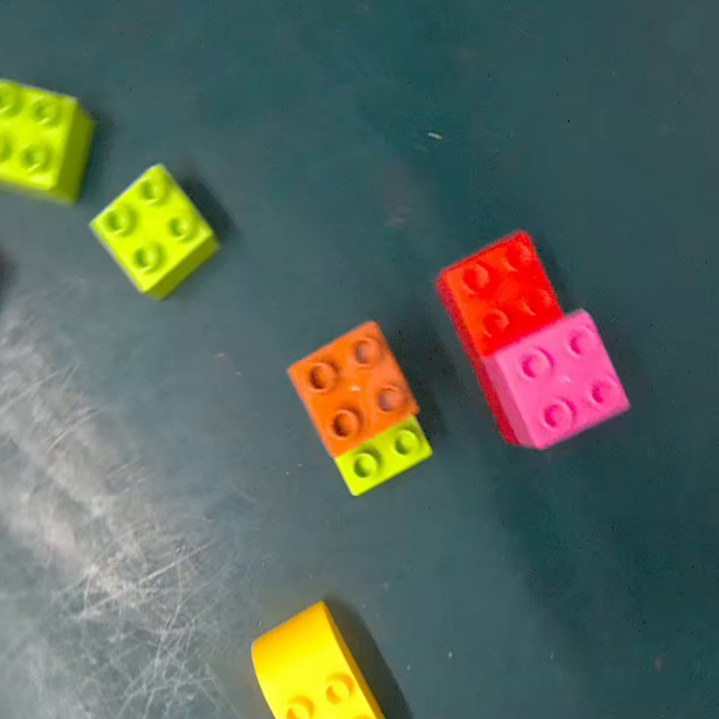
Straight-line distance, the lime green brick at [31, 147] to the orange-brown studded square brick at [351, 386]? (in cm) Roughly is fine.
Roughly 14 cm.

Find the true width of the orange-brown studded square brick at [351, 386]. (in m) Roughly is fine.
Best guess: 0.03 m.

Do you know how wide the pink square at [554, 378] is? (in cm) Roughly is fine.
Best guess: 4 cm.

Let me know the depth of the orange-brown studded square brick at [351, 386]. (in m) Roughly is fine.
0.22 m or so.

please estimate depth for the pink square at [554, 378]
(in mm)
Around 202 mm.

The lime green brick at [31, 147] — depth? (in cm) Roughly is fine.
Its depth is about 23 cm.

